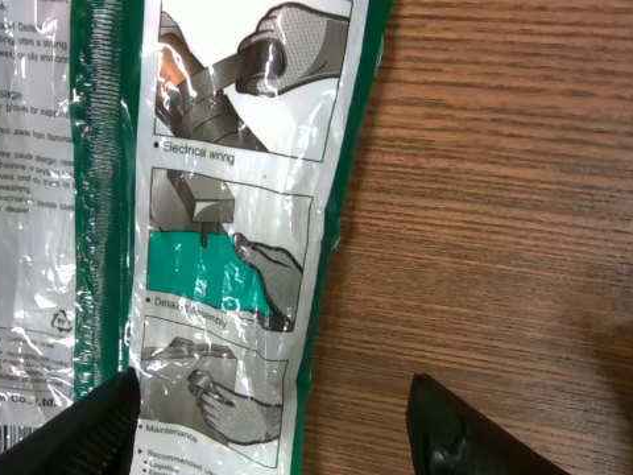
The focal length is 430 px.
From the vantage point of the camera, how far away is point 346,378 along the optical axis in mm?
140

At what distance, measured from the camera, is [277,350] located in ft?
0.403

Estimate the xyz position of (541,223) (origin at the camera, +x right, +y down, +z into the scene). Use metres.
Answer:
(0.061, -0.004, 0.122)

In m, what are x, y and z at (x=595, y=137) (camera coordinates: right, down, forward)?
(0.071, -0.025, 0.116)

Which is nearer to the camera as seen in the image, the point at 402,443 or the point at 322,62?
the point at 322,62

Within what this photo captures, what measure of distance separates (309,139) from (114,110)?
0.056 meters

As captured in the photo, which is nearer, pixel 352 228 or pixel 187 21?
pixel 187 21

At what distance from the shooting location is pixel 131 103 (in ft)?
0.371

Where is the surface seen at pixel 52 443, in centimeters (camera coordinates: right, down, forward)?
(-3.9, 3.0, 5.9)

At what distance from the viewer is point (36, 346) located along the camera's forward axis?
5.32 inches

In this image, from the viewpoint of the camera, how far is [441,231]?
0.412 feet

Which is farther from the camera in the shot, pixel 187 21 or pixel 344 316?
pixel 344 316

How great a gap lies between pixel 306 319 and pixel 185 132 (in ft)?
0.204

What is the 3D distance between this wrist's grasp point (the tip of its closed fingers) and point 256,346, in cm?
3.0

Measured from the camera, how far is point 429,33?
11.3 centimetres

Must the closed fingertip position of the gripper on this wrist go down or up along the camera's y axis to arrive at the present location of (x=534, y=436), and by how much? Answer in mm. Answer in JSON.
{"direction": "down", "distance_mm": 26}

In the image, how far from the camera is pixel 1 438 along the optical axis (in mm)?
146

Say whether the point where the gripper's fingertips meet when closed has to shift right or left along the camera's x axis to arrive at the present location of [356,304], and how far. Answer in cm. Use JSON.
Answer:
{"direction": "right", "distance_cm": 2.2}

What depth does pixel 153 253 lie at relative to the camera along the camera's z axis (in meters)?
0.122

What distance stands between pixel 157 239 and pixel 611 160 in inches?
4.85

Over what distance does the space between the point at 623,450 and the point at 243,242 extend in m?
0.128

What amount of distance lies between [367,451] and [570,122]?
0.117 metres

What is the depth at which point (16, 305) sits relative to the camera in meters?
0.132

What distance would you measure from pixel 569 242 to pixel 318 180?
70 mm

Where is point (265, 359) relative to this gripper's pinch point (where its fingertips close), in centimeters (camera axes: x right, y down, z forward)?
(-0.5, 0.1, 2.9)
